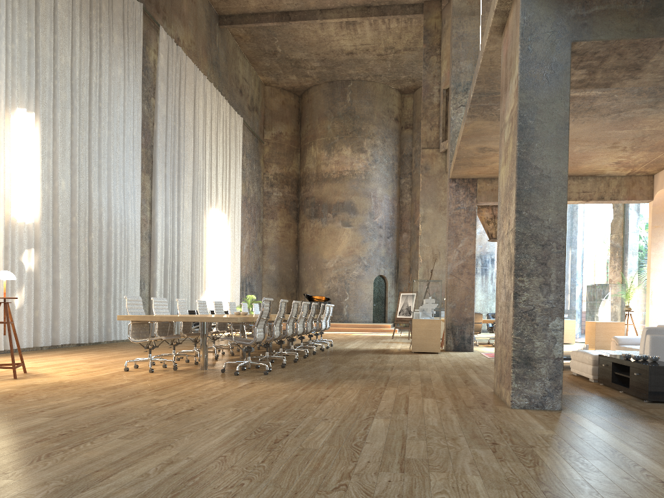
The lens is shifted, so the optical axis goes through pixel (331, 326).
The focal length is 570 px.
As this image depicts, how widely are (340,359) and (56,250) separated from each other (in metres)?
6.14

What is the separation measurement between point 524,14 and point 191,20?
53.3 feet

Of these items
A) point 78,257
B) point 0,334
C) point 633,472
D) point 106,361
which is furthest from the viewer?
point 78,257

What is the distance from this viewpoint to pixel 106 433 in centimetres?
387

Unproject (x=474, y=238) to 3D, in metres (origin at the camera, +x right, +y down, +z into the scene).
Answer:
(3.16, -1.93, 12.65)

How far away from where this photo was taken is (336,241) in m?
26.6

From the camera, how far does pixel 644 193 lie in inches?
477

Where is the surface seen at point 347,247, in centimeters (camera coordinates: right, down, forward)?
(74, -366, 2654)

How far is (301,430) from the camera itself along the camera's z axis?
407 centimetres

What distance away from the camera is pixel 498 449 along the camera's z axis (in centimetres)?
360

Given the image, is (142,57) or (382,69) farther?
(382,69)

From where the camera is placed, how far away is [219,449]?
3.47 m

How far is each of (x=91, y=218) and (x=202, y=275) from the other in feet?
21.9

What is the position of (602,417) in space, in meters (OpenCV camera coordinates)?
(2.25, 0.77, 4.76)

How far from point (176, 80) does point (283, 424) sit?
15457 mm

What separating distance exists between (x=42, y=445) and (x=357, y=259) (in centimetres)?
2357

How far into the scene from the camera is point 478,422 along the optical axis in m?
4.47

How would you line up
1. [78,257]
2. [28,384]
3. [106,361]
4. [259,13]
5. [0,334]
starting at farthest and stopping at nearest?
[259,13] > [78,257] > [0,334] > [106,361] > [28,384]

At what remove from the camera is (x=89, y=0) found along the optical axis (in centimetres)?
1243

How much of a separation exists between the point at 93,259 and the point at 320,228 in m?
15.4

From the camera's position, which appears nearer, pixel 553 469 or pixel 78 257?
pixel 553 469

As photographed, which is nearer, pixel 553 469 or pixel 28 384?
pixel 553 469

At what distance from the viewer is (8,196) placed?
997 centimetres
